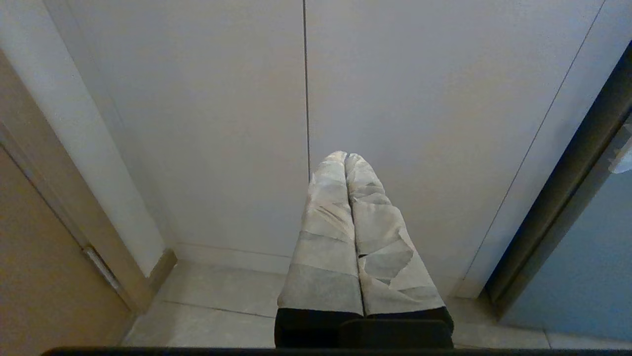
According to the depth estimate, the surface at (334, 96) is 711 millimeters from the camera.
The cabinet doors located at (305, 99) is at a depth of 725 millimeters.
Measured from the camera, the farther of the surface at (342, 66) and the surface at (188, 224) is the surface at (188, 224).
